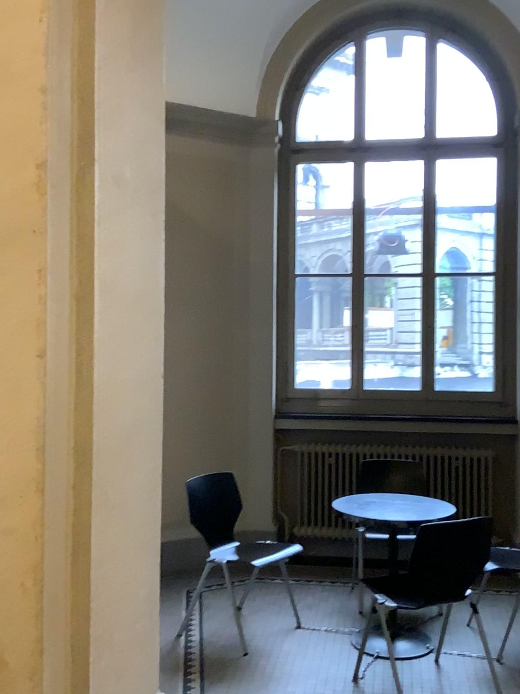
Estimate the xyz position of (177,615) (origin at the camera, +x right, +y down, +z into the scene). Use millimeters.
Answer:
(-445, 1461, 4111)

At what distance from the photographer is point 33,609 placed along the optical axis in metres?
1.95

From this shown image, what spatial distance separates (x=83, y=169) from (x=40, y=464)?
83 cm

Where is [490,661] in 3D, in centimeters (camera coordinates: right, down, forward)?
(113, 154, 365)

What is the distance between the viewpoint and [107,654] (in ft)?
7.60

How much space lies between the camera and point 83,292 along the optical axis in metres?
2.13

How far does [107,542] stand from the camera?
2.29 meters

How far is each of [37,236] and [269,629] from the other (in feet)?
9.47

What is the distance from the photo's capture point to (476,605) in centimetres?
436

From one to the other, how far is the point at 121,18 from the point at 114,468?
4.61 ft

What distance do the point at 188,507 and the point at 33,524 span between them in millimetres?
2485

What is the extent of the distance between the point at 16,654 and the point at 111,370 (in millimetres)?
815

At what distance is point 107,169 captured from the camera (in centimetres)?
225

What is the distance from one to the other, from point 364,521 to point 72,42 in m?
2.65

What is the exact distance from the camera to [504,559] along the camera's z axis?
3.83 meters

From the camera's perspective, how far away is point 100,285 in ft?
7.25

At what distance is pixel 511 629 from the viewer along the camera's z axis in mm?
4008

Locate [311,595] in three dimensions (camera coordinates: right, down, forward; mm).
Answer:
(318, 1528, 4627)
